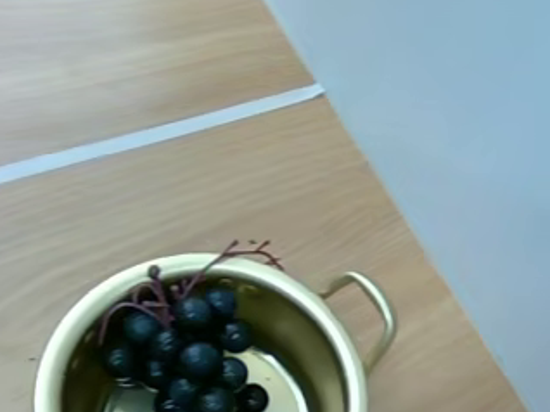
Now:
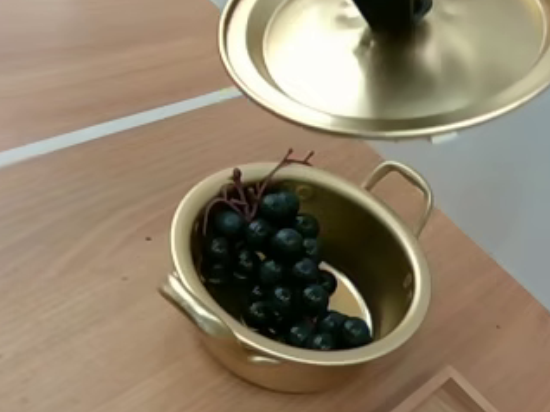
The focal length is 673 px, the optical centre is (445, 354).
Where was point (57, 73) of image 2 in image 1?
[37, 78]
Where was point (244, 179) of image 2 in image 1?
[167, 275]
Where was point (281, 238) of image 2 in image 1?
[192, 355]
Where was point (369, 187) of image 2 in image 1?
[325, 295]
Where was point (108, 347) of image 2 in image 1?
out of view
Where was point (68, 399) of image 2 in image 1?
out of view
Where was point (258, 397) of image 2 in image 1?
out of view
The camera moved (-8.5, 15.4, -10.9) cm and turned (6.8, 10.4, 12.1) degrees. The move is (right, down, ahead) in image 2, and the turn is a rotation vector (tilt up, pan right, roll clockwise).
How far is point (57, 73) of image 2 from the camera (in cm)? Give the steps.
In image 1: (37, 78)
Lens distortion: too large to triangulate
Estimated depth ≈ 52.3 cm
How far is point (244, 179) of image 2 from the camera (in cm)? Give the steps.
In image 1: (167, 275)
Lens distortion: small
Without the rotation = (167, 275) rotated by (-6.8, -10.4, -12.1) degrees = (9, 431)
Parallax in y = 431 - 179 = 252 px
Pixels from centre = 431 - 354 = 77 px
Depth = (focal length × move down - pixels from centre × move ahead) / parallax = (673 × 15.4 - 77 × (-10.9)) / 252 = (10364.2 - (-839.3)) / 252 = 11203.5 / 252 = 44.5 cm
